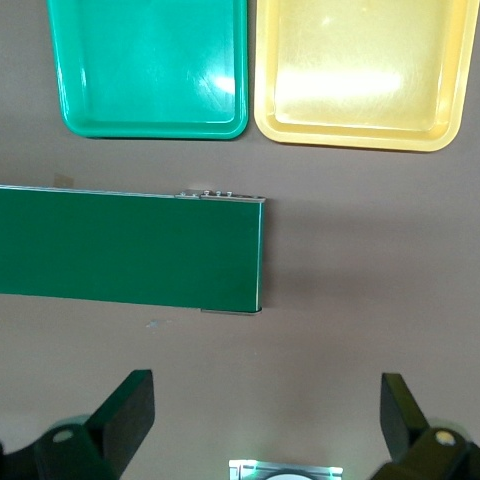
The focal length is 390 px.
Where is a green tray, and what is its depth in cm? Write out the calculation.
Pixel: (155, 71)
Edge pixels: (55, 70), (247, 70)
Apparent size = 247 - 55 = 192 px
Actual size ≈ 25.2 cm
Depth = focal length × actual size / apparent size = 390 × 25.2 / 192 = 51.2 cm
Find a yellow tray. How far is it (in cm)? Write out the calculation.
Pixel: (363, 71)
Edge pixels: (255, 76), (468, 76)
Apparent size = 468 - 255 = 213 px
Actual size ≈ 26.8 cm
Depth = focal length × actual size / apparent size = 390 × 26.8 / 213 = 49.1 cm
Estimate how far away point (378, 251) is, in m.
0.565
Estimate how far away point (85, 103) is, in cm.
53.2
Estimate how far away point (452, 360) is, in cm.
60.3
